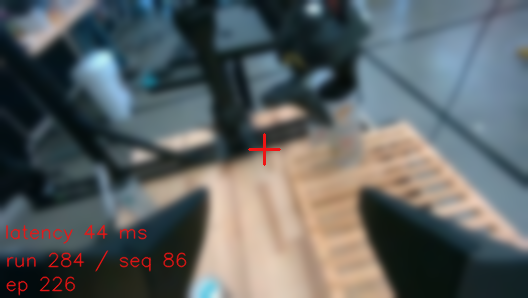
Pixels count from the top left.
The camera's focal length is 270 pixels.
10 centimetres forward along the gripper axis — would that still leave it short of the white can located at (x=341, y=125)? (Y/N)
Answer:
Y
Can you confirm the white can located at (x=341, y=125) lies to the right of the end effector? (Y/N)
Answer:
Y
